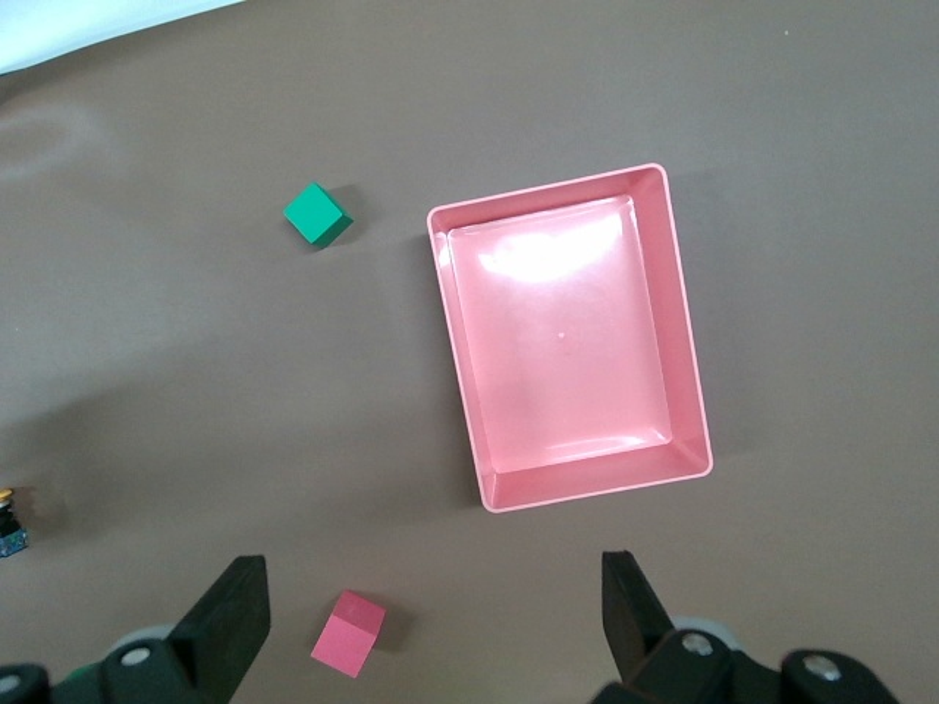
The green cube is roughly 2 in across.
Seen from the camera, the pink tray lies at a depth of 26 in.
